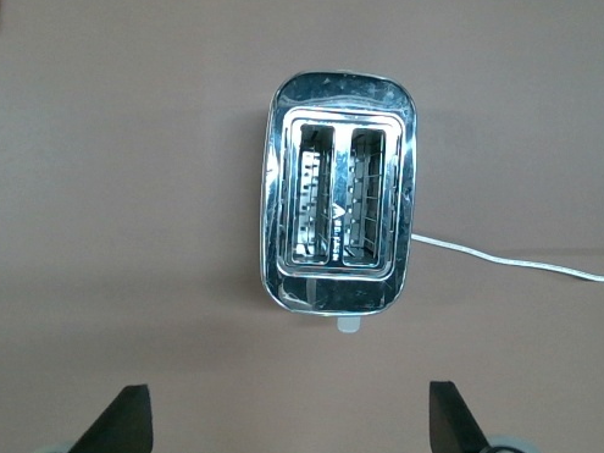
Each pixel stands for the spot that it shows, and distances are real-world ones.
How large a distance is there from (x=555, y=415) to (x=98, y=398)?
664 mm

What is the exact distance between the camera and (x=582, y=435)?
692 mm

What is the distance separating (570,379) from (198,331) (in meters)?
0.550

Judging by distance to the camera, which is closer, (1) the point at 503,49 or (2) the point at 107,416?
(2) the point at 107,416

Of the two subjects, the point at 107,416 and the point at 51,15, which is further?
the point at 51,15

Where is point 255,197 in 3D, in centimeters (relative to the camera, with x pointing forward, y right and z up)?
(65.3, -6.3, 4.0)

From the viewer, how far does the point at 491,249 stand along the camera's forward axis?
66.7cm

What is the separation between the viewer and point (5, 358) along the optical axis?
2.167 ft

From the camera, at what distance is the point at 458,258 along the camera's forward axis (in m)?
0.667

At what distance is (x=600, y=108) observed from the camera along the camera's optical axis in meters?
0.654

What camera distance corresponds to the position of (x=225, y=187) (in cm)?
65.1

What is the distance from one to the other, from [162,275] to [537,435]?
1.956 feet

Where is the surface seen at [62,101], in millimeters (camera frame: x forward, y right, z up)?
(636, -318, 166)

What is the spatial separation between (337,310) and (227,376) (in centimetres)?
26.5

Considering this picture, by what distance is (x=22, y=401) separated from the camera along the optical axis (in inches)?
26.25

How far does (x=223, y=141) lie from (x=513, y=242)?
0.433 metres

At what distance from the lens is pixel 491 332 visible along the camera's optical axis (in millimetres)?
676

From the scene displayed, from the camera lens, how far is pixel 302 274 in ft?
1.568

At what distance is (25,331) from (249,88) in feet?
1.481

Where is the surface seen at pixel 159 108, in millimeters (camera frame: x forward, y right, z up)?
(641, -192, 160)

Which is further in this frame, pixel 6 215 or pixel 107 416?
pixel 6 215
